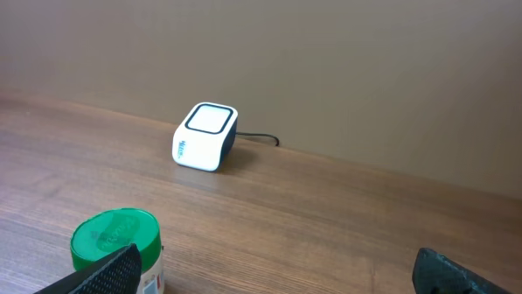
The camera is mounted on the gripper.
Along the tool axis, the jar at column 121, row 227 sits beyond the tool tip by 12 cm.
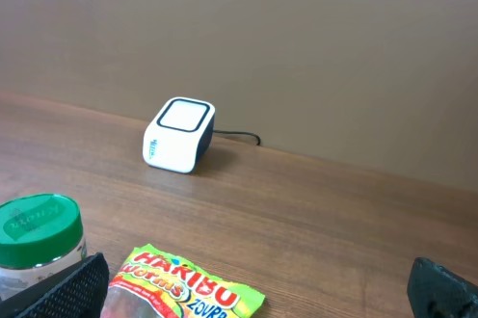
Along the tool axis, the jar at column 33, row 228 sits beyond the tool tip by 12 cm.
